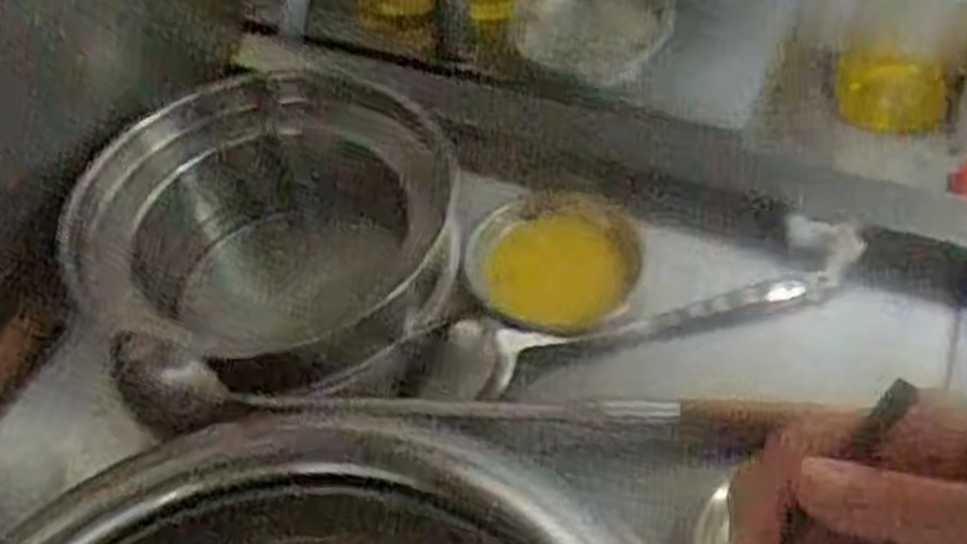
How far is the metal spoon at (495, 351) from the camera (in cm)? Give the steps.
Edges: (428, 374), (863, 252)
Real size across the view ≈ 36.2 cm
Size in the image = √((863 − 428)² + (374 − 252)²) = 452 px
Focal length ≈ 940 px
Depth = focal length × real size / size in the image = 940 × 36.2 / 452 = 75.3 cm
